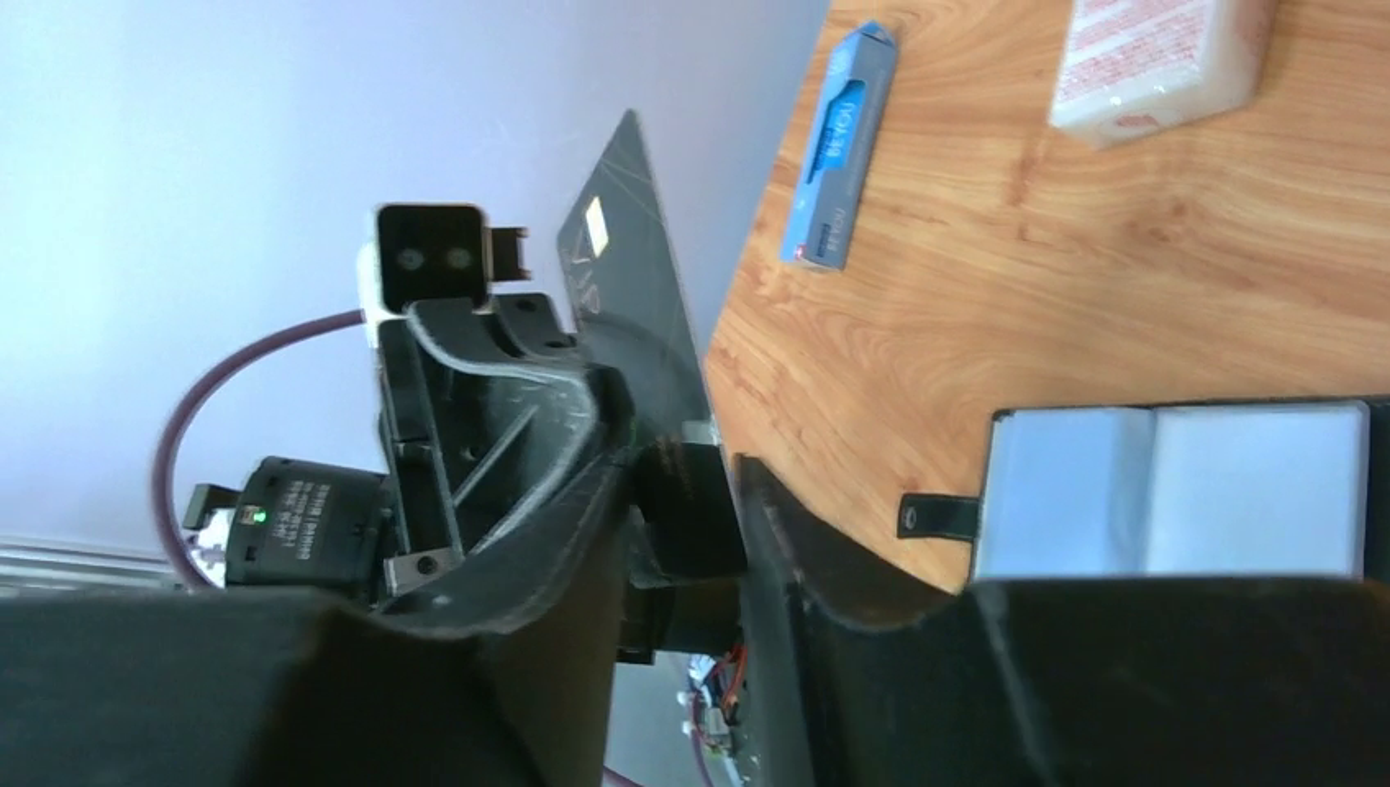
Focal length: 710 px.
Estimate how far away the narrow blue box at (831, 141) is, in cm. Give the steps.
Physical span ≈ 4.5 cm
Edges: (810, 136), (870, 152)
Span in pixels = √((870 - 810)² + (152 - 136)²) = 62 px
Depth = focal length × physical span / span in pixels = 710 × 4.5 / 62 = 51.5 cm
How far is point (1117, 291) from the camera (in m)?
0.286
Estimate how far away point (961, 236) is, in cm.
38.3
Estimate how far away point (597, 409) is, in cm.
14.8
